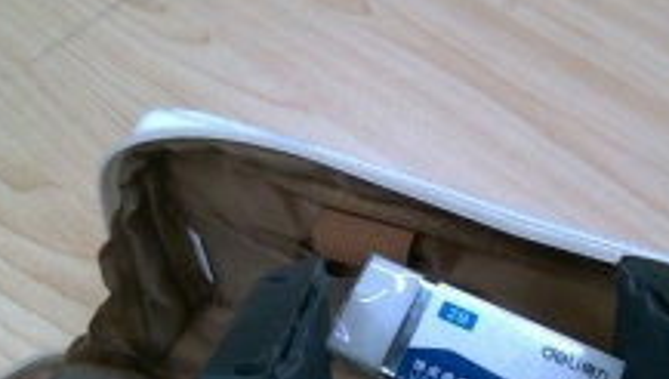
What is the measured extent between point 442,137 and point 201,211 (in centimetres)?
12.6

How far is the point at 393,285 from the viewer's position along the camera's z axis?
0.107 meters

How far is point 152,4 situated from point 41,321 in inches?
6.64

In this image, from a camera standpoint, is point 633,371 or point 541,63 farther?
point 541,63

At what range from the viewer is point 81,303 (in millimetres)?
258

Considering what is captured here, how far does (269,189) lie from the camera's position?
0.167 metres

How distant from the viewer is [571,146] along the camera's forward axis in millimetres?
273

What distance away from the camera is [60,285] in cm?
26.3

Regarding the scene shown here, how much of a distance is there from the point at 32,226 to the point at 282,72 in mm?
122

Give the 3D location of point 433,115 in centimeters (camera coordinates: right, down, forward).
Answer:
(4.3, -3.1, 29.0)

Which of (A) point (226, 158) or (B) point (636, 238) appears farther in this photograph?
(B) point (636, 238)

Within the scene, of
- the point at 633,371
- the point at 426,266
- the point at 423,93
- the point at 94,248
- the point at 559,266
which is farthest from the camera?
the point at 423,93

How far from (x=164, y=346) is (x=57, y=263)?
70mm

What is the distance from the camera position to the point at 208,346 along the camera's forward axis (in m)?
0.229

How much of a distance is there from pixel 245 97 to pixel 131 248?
0.407 ft

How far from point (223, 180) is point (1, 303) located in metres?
0.138

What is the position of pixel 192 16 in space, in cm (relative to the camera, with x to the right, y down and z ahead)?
(-6.6, -8.2, 34.2)

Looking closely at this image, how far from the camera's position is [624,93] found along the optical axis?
0.937 feet

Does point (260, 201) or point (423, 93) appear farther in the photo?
point (423, 93)

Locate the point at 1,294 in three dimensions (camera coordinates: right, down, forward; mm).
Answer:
(-124, 40, 264)

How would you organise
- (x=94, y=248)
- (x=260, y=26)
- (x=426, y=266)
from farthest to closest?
(x=260, y=26) > (x=94, y=248) > (x=426, y=266)

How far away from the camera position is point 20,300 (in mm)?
262

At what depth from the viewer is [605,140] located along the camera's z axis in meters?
0.273
